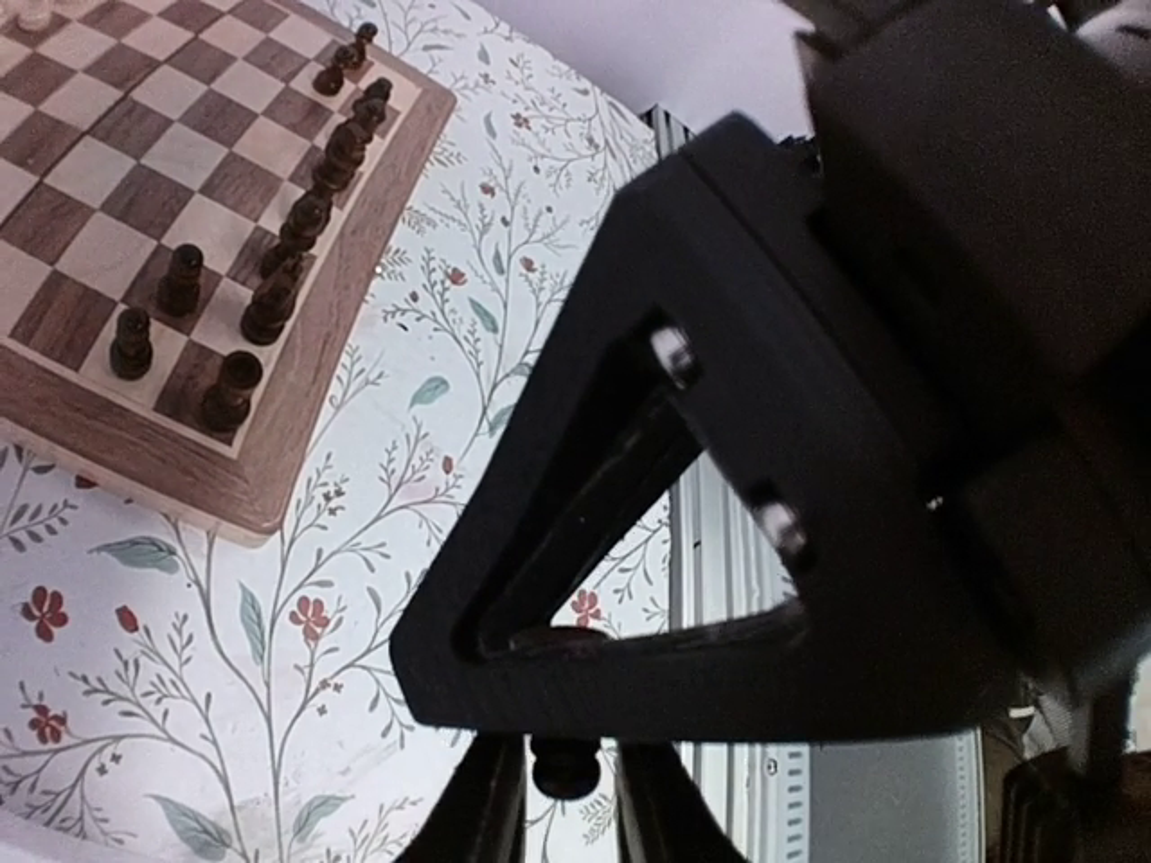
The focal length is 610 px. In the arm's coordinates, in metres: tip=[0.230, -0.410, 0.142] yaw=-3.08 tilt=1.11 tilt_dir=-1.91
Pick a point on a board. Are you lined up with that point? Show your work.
Board: at (166, 124)
Where the gripper would land if it went straight down: (328, 723)
Gap right in the picture ≈ -0.133 m
Gap up in the picture ≈ 0.209 m
Picture right, in the arm's axes = (cos(yaw), sin(yaw)) = (cos(-3.08), sin(-3.08)) = (-0.998, -0.062)
Picture up, in the arm's axes = (-sin(yaw), cos(yaw)) = (0.062, -0.998)
Move = gap right × picture right + gap up × picture up = -0.133 × (-0.998, -0.062) + 0.209 × (0.062, -0.998) = (0.146, -0.200) m
Target = tip + move = (0.230, -0.410) + (0.146, -0.200) = (0.376, -0.610) m
Length of the move = √(0.146² + (-0.200)²) = 0.248 m
Lined up (within 0.02 m)? 0.248 ≥ 0.02, so no
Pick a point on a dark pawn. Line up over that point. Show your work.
Dark pawn: at (130, 355)
Where the gripper would land if it went straight down: (328, 723)
Gap right in the picture ≈ -0.097 m
Gap up in the picture ≈ 0.095 m
Picture right, in the arm's axes = (cos(yaw), sin(yaw)) = (cos(-3.08), sin(-3.08)) = (-0.998, -0.062)
Picture up, in the arm's axes = (-sin(yaw), cos(yaw)) = (0.062, -0.998)
Move = gap right × picture right + gap up × picture up = -0.097 × (-0.998, -0.062) + 0.095 × (0.062, -0.998) = (0.103, -0.089) m
Target = tip + move = (0.230, -0.410) + (0.103, -0.089) = (0.333, -0.499) m
Length of the move = √(0.103² + (-0.089)²) = 0.136 m
Lined up already (within 0.02 m)? 0.136 ≥ 0.02, so no
